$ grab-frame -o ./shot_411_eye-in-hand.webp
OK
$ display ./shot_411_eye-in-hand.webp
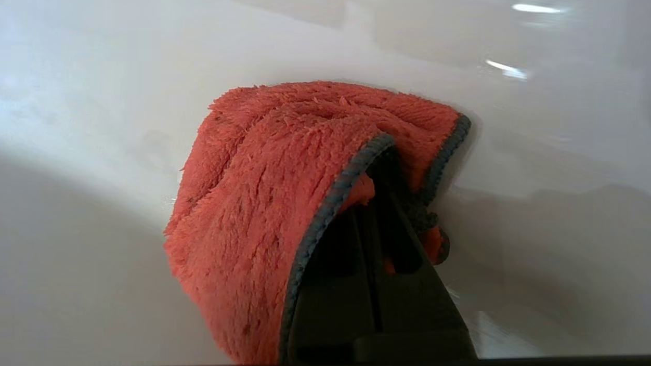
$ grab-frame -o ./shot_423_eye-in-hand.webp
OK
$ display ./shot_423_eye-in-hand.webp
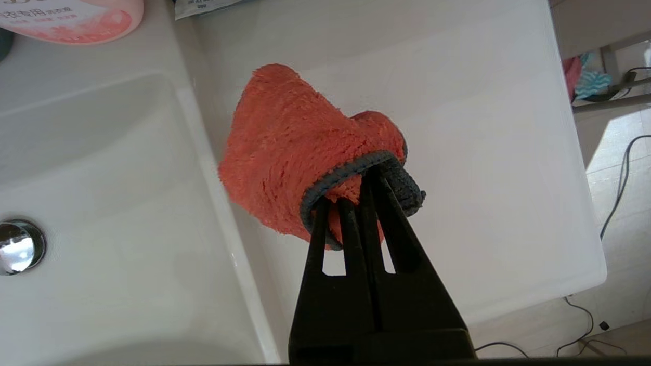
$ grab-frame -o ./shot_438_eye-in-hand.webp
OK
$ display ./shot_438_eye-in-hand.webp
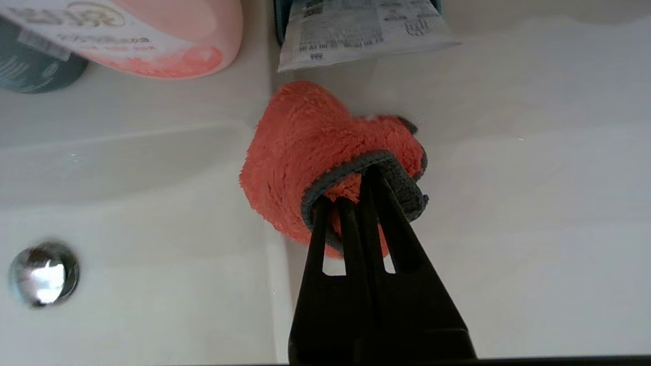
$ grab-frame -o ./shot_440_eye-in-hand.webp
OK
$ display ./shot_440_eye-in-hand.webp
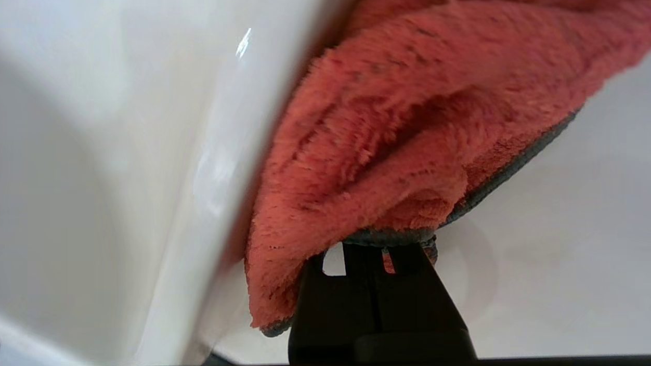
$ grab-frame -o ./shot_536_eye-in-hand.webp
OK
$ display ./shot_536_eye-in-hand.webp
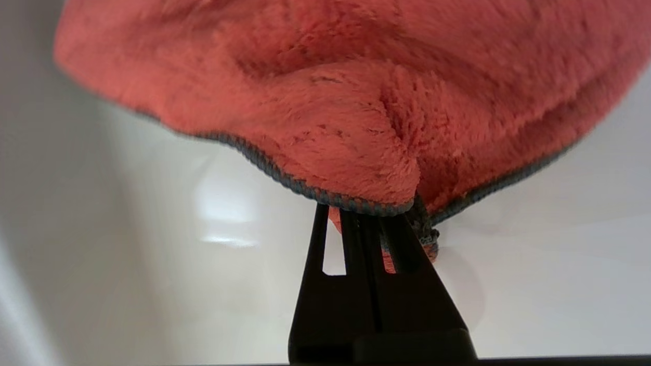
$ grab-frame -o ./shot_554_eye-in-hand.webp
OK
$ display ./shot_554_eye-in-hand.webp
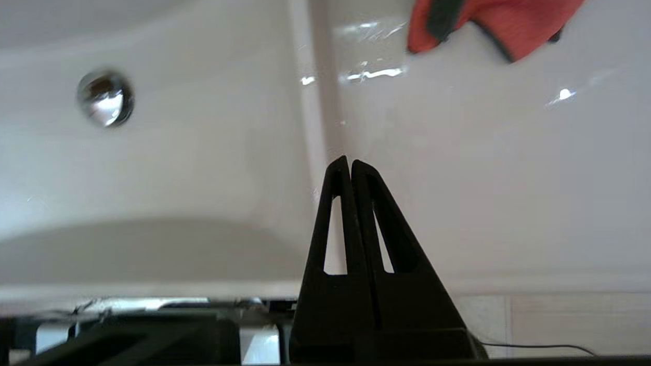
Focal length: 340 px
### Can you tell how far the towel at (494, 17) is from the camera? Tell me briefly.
25.0 cm from the camera.

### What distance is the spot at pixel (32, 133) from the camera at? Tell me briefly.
48.1 cm or so.

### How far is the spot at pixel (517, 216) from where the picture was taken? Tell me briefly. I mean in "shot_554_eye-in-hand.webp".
29.1 cm from the camera.

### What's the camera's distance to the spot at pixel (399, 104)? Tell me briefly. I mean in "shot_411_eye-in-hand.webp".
Looks like 11.1 cm.

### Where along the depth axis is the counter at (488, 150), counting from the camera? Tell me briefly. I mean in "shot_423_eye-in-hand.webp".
Looks like 37.0 cm.

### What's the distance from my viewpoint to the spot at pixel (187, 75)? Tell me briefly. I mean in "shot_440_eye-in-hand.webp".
The depth is 16.4 cm.

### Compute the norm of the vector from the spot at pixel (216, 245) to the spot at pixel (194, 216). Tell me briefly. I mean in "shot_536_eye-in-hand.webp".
Around 2.0 cm, point to point.

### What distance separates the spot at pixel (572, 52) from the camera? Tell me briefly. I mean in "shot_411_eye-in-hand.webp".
I'd estimate 8.4 cm.

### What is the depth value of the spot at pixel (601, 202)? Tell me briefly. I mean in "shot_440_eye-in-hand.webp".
I'd estimate 10.9 cm.

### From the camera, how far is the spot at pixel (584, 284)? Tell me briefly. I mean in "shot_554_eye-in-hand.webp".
The camera is 28.5 cm from the spot at pixel (584, 284).

